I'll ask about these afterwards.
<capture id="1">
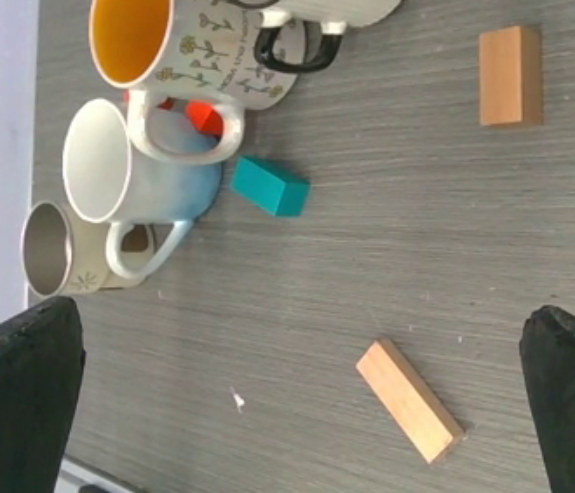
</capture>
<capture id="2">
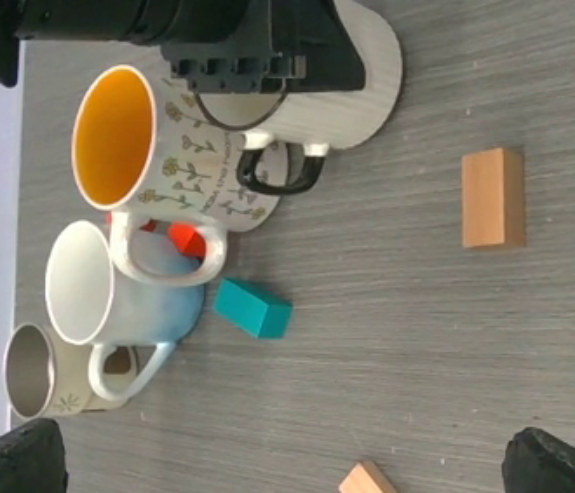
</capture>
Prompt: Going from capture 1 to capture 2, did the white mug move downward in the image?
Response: yes

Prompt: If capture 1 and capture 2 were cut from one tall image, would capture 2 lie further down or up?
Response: up

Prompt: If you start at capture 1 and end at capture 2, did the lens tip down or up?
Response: up

